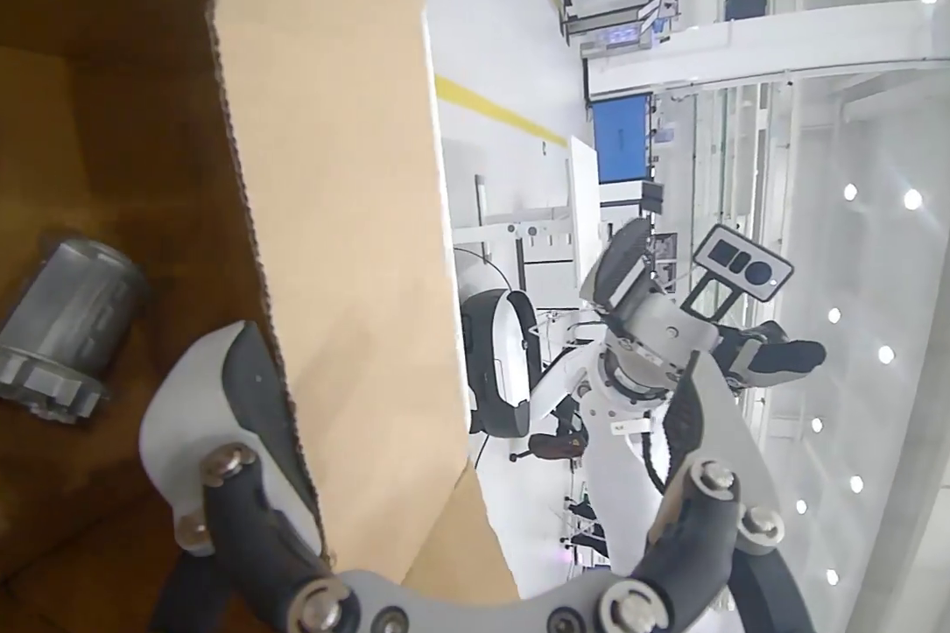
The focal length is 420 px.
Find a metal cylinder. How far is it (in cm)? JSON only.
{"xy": [45, 356], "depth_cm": 14.4}
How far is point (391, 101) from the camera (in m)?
0.157
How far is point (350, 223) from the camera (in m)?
0.136
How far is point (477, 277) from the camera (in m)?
2.348
